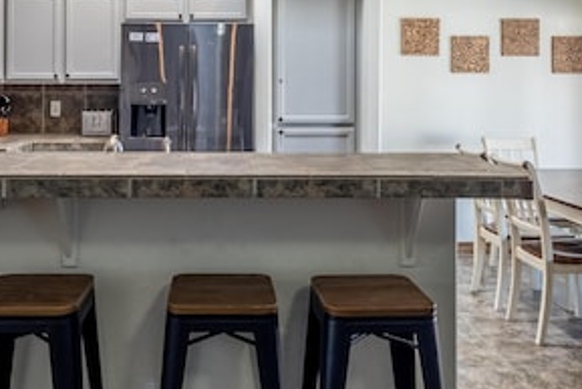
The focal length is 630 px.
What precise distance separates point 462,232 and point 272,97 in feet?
7.16

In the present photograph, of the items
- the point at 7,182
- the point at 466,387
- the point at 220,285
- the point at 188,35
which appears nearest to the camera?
the point at 7,182

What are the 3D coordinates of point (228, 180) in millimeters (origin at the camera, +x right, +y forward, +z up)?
(-172, 1697, 41)

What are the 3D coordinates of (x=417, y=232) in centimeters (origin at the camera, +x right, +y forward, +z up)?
(40, 213, -11)

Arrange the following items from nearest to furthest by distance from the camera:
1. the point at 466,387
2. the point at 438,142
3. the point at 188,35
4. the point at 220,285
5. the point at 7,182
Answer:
the point at 7,182, the point at 220,285, the point at 466,387, the point at 188,35, the point at 438,142

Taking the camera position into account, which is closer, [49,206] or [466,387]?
[49,206]

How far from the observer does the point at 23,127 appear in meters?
4.89

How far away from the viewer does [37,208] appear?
1967 mm

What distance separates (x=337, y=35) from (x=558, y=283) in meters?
2.35

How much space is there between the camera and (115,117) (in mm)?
4924

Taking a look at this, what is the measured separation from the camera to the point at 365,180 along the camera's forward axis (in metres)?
1.76

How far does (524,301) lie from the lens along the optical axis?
14.6 ft

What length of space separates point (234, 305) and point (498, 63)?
4302mm

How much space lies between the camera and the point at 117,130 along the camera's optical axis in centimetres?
487

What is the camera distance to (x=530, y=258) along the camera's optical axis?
3829 mm

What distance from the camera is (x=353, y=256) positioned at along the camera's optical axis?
213cm

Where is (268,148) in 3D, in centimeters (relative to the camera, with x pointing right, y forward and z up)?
(-17, 451, 34)

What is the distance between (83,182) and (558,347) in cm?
295

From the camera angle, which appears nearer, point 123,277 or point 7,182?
point 7,182

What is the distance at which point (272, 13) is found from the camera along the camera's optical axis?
446 cm

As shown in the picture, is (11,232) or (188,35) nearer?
(11,232)

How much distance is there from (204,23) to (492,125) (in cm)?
260

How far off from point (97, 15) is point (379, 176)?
11.3 ft
